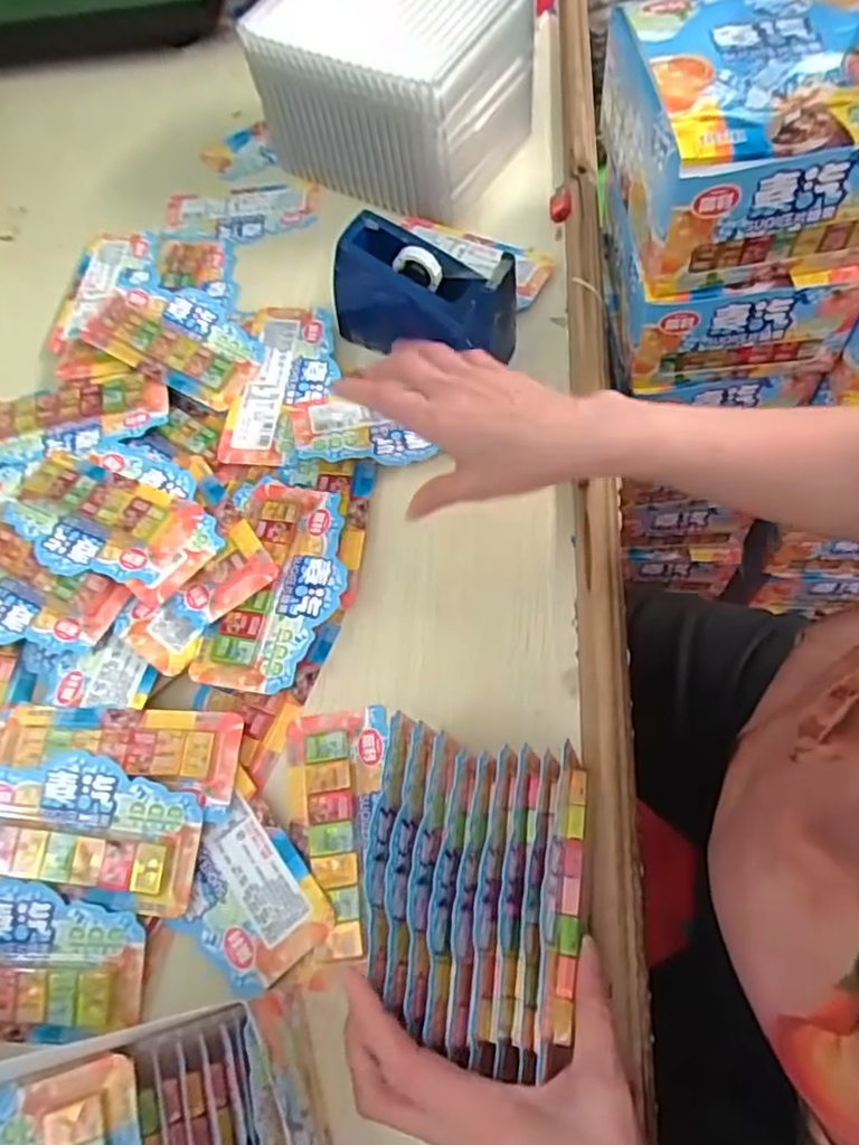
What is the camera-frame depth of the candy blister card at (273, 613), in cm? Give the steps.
Edges: (315, 489), (243, 692)
True span across the view ~ 13.8 cm
Span in the image = sqrt((315 - 243)**2 + (692 - 489)**2) = 215 px
Focal length ~ 690 px
Distance = focal length * true span / span in the image = 690 * 13.8 / 215 = 44.3 cm
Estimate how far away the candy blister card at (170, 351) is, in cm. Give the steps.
Edges: (98, 305), (246, 382)
True span across the view ~ 13.2 cm
Span in the image = sqrt((246 - 98)**2 + (382 - 305)**2) = 167 px
Distance = focal length * true span / span in the image = 690 * 13.2 / 167 = 54.5 cm
